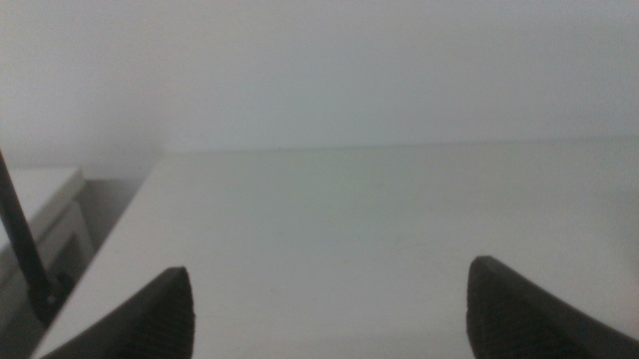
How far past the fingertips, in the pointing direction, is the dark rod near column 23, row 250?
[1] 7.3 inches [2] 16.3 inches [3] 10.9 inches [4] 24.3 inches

[3]

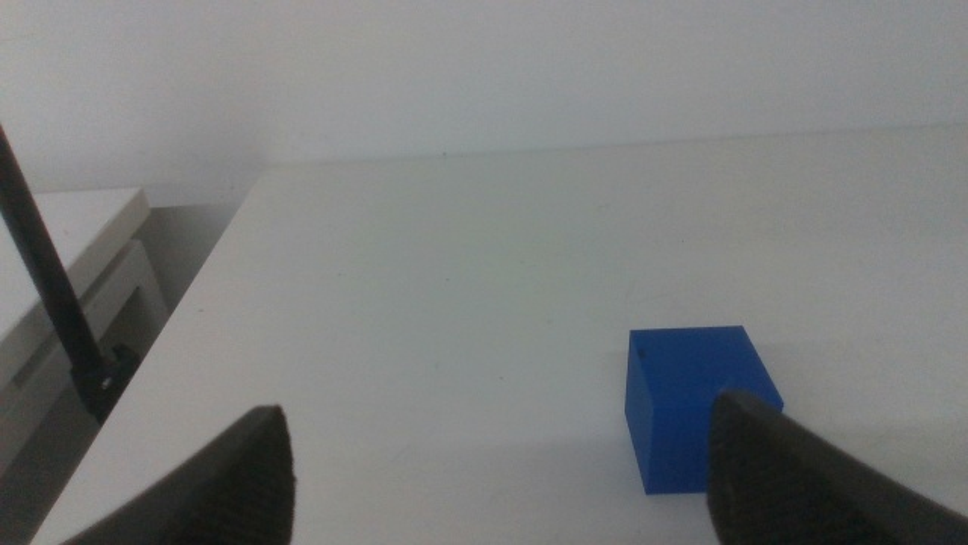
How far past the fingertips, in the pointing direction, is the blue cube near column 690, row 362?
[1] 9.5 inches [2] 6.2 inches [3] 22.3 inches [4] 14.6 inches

[2]

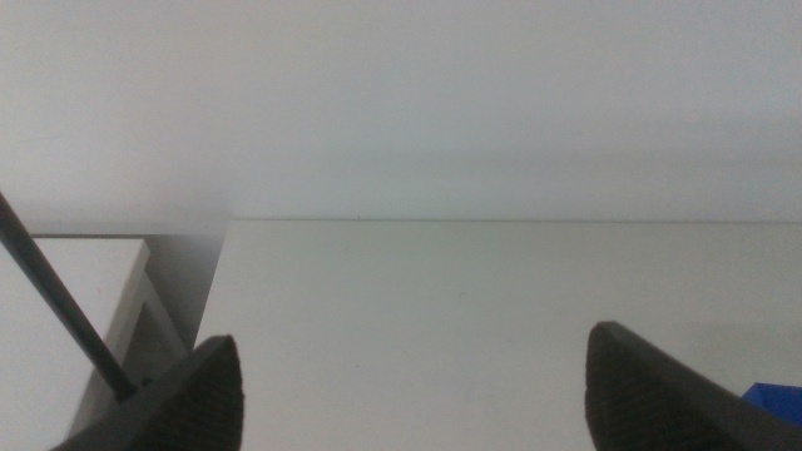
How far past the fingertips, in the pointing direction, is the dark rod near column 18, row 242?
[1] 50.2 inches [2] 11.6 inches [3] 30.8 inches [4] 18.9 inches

[2]

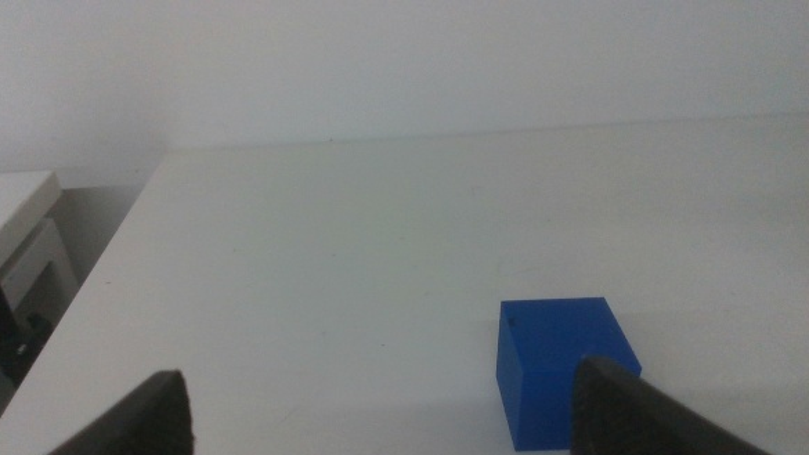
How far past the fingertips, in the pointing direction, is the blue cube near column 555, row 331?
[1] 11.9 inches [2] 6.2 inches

[2]

